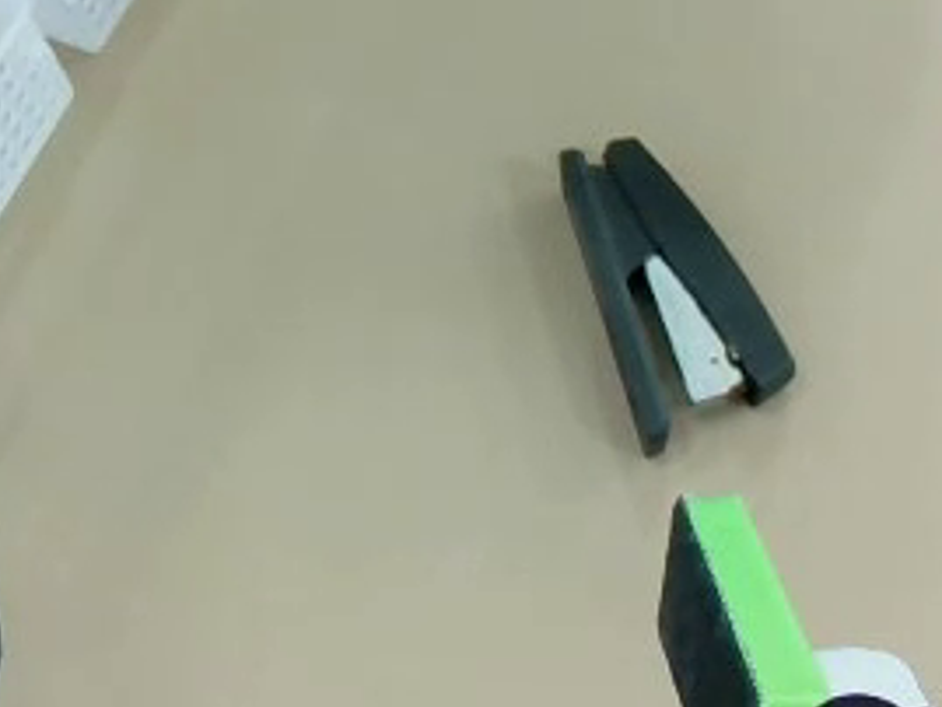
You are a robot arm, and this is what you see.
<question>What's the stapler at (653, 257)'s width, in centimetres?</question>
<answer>5.3 cm</answer>
